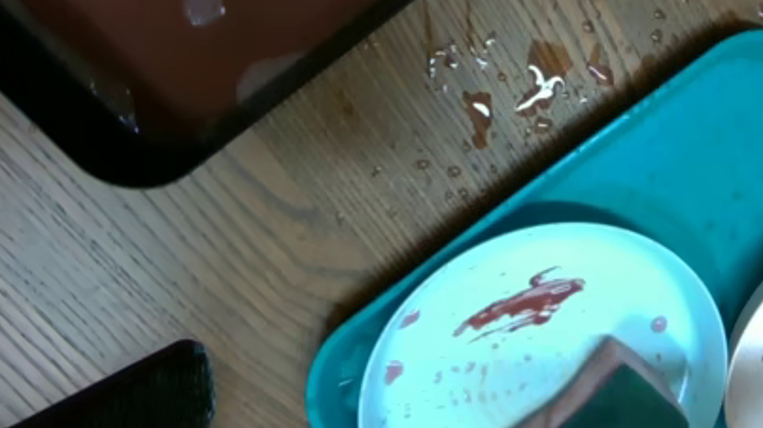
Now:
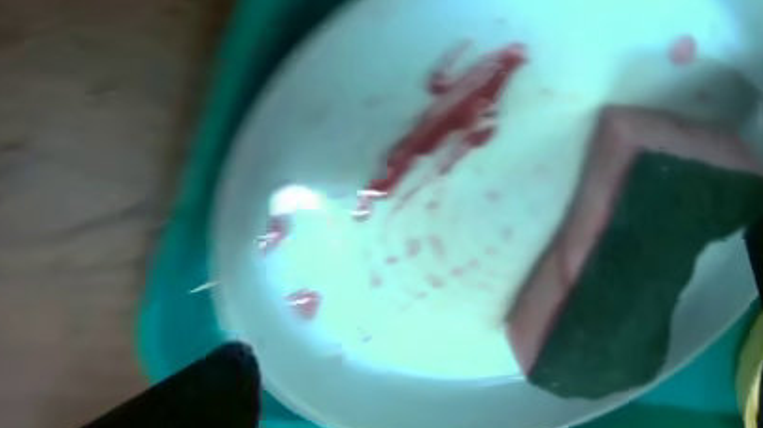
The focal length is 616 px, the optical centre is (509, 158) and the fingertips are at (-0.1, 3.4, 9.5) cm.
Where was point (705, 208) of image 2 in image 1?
[646, 417]
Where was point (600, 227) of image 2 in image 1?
[583, 401]
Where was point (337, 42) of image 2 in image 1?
[506, 241]
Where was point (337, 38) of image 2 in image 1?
[507, 239]
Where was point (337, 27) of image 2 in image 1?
[511, 235]
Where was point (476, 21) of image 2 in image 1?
[569, 260]
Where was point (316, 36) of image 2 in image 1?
[500, 236]
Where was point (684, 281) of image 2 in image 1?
out of view
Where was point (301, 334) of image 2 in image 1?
[379, 392]
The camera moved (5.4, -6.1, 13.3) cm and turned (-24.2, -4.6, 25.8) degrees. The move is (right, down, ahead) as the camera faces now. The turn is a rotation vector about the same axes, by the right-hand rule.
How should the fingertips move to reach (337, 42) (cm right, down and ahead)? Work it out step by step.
Same point in image 1: (506, 241)
Lens distortion: small
Without the rotation = (506, 241) rotated by (24.2, 4.6, -25.8) degrees = (533, -35)
Parallax in x = 533 − 337 = 196 px
Pixels from centre = 533 − 509 = 24 px
Depth = (focal length × move right − pixels from centre × move ahead) ÷ parallax = (616 × 5.4 − 24 × 13.3) ÷ 196 = (3326.4 − 319.2) ÷ 196 = 3007.2 ÷ 196 = 15.3 cm
Right of the camera = (x − centre x) × depth ÷ focal length = (337 − 509) × 15.3 ÷ 616 = -4.3 cm
Down from the camera = (y − centre y) × depth ÷ focal length = (42 − 158) × 15.3 ÷ 616 = -2.9 cm
From the fingertips = (right, down, depth) − fingertips = (-4.3, -2.9, 15.3) − (-0.1, 3.4, 9.5) = (-4.2, -6.3, 5.8) cm
Would closing now pinch that exact spot? no
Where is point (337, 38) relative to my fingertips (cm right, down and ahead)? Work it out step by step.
Same point in image 1: (507, 239)
Lens distortion: small
Without the rotation = (507, 239) rotated by (24.2, 4.6, -25.8) degrees = (533, -37)
Parallax in x = 533 − 337 = 196 px
Pixels from centre = 533 − 509 = 24 px
Depth = (focal length × move right − pixels from centre × move ahead) ÷ parallax = (616 × 5.4 − 24 × 13.3) ÷ 196 = (3326.4 − 319.2) ÷ 196 = 3007.2 ÷ 196 = 15.3 cm
Right of the camera = (x − centre x) × depth ÷ focal length = (337 − 509) × 15.3 ÷ 616 = -4.3 cm
Down from the camera = (y − centre y) × depth ÷ focal length = (38 − 158) × 15.3 ÷ 616 = -3.0 cm
From the fingertips = (right, down, depth) − fingertips = (-4.3, -3.0, 15.3) − (-0.1, 3.4, 9.5) = (-4.2, -6.4, 5.8) cm
Would closing now pinch that exact spot? no
